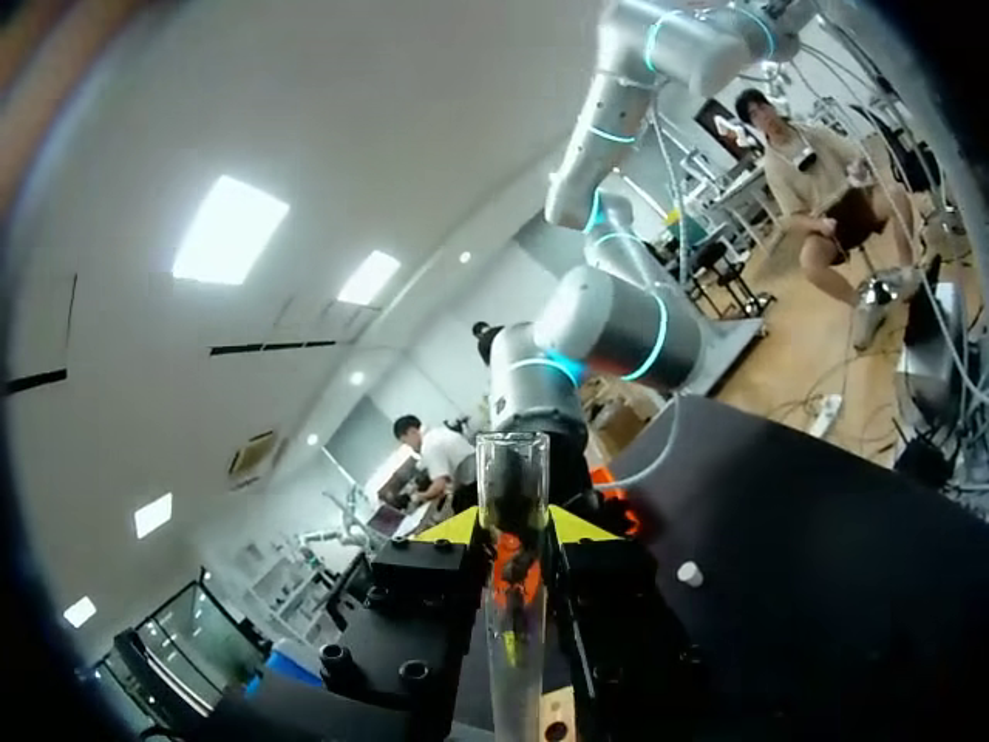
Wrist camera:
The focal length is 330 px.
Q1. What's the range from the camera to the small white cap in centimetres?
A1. 26.0

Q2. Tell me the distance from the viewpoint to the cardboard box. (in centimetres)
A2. 223.4

